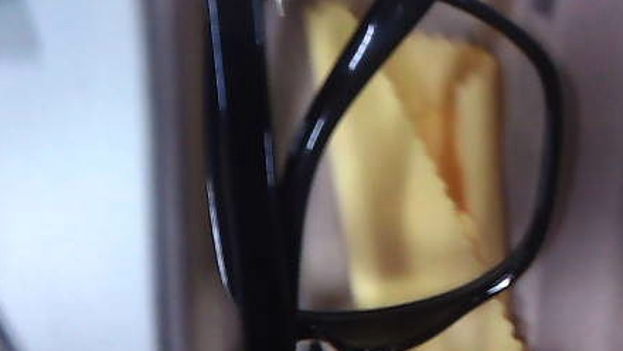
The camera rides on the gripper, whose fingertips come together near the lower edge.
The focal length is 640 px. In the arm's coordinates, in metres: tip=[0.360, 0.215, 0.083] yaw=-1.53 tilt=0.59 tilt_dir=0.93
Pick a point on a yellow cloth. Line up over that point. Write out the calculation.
Yellow cloth: at (414, 184)
Going straight down, the gripper lands at: (332, 303)
Gap right in the image ≈ 0.011 m
Gap up in the image ≈ 0.021 m
Image right, in the arm's axes = (cos(yaw), sin(yaw)) = (cos(-1.53), sin(-1.53)) = (0.041, -0.999)
Image up, in the arm's axes = (-sin(yaw), cos(yaw)) = (0.999, 0.041)
Move = gap right × image right + gap up × image up = 0.011 × (0.041, -0.999) + 0.021 × (0.999, 0.041) = (0.021, -0.010) m
Goal = tip + move = (0.360, 0.215) + (0.021, -0.010) = (0.381, 0.205) m
Length of the move = √(0.021² + (-0.010)²) = 0.023 m
Lined up to begin with (within 0.02 m)? 0.023 ≥ 0.02, so no
